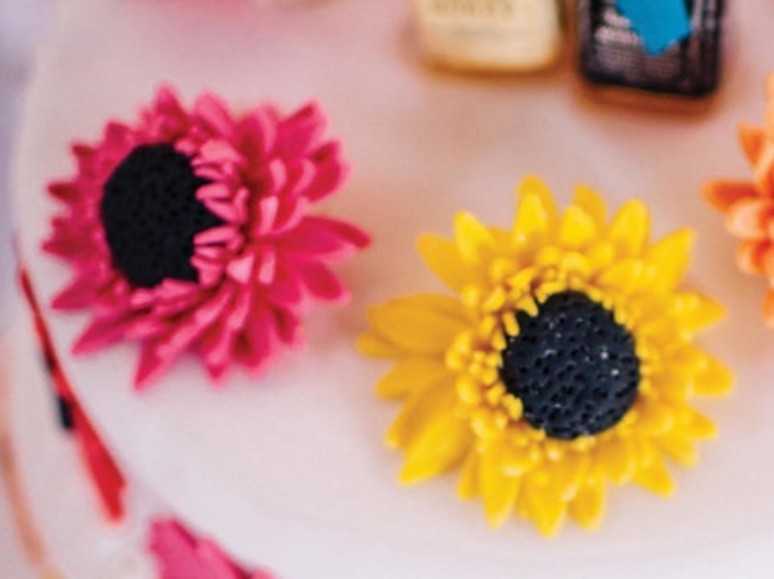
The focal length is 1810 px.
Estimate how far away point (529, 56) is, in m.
0.40
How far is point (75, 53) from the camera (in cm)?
40.9
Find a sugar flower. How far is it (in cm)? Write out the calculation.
Location: (549, 359)
Endpoints: (391, 433), (701, 296)
Apparent size = sqrt((701 - 391)^2 + (433 - 296)^2) = 339 px
True size: about 6.4 cm
Distance = focal length * true size / apparent size = 1810 * 6.4 / 339 = 34.2 cm
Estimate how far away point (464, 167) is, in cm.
38.8
